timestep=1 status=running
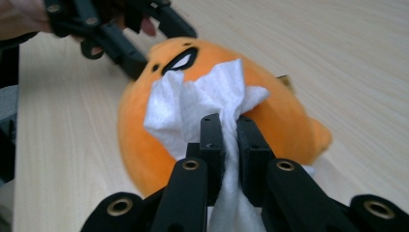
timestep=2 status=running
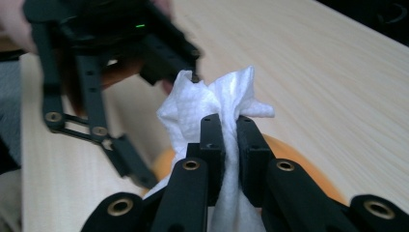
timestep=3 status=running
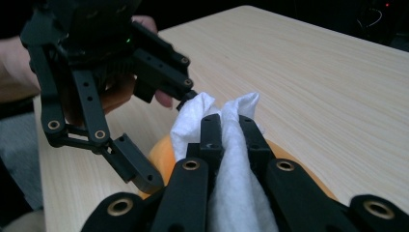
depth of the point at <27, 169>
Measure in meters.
1.107
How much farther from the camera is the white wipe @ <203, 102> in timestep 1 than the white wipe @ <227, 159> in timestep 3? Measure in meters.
0.032
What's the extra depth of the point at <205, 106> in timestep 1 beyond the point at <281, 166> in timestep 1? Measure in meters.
0.039
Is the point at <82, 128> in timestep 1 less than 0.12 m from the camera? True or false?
false
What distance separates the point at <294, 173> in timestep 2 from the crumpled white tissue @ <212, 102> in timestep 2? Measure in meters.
0.053
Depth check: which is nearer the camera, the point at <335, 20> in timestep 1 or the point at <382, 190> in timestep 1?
point at <382, 190> in timestep 1
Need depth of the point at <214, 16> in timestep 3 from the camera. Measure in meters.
0.601
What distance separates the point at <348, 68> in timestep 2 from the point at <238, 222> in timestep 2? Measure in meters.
0.357
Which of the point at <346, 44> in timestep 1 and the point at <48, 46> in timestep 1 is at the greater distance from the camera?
point at <48, 46> in timestep 1
